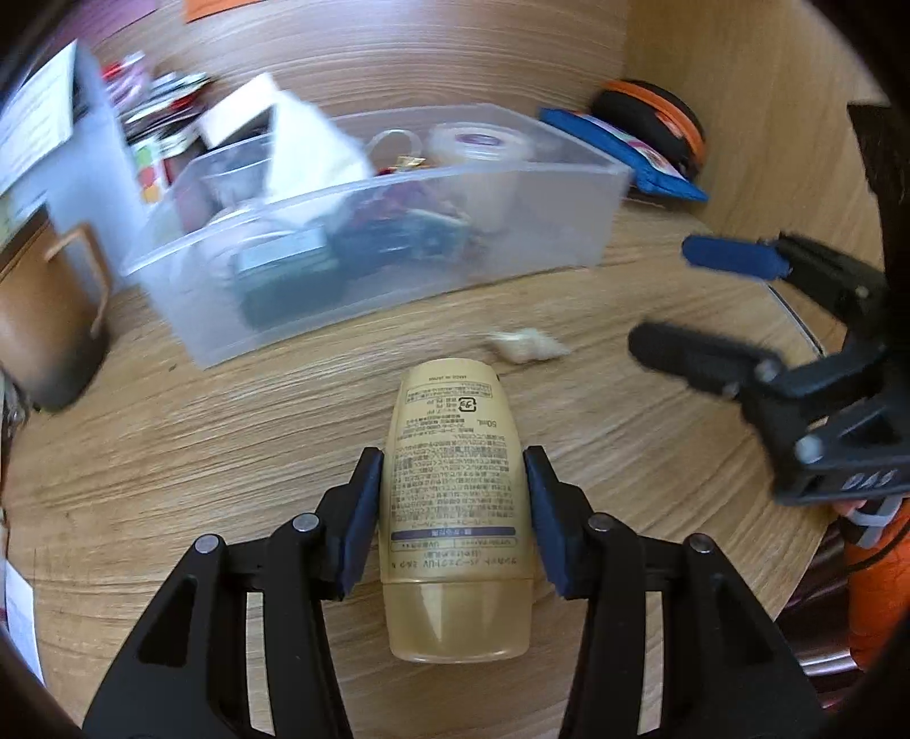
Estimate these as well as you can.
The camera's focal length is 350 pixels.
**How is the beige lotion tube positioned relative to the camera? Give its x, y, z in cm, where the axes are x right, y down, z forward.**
(0.0, 3.7, 9.3)

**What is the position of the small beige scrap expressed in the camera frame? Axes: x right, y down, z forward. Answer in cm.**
(3.2, -1.1, 15.6)

